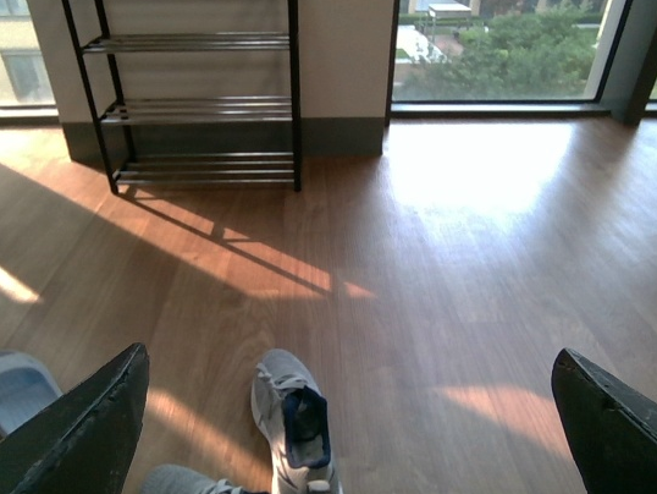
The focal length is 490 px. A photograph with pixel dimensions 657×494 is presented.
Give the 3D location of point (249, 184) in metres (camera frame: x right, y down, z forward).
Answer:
(-0.206, -0.164, 1.266)

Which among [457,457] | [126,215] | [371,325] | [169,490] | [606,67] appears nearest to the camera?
[169,490]

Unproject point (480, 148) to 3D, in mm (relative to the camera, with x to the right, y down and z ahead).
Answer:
(458, -297, 1486)

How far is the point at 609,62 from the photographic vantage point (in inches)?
63.16

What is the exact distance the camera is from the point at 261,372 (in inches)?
25.13

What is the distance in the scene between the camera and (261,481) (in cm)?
60.1

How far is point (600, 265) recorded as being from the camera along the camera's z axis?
989 mm

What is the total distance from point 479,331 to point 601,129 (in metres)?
1.18

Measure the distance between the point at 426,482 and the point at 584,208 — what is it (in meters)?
0.85

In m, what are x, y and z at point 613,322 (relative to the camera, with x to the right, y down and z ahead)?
(0.493, 0.130, 0.852)

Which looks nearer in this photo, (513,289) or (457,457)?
(457,457)

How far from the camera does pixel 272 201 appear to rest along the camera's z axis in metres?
1.19

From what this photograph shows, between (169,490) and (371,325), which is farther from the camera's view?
(371,325)

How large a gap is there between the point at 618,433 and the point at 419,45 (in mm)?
1694

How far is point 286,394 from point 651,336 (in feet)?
2.11

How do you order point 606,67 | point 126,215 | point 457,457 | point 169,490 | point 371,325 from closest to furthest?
point 169,490 < point 457,457 < point 371,325 < point 126,215 < point 606,67

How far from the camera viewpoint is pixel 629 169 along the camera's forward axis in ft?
4.54

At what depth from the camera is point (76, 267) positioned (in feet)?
3.10

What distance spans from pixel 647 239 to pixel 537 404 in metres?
0.59

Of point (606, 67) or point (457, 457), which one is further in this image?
point (606, 67)

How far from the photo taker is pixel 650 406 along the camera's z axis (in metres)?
0.08

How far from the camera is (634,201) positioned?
1222 millimetres
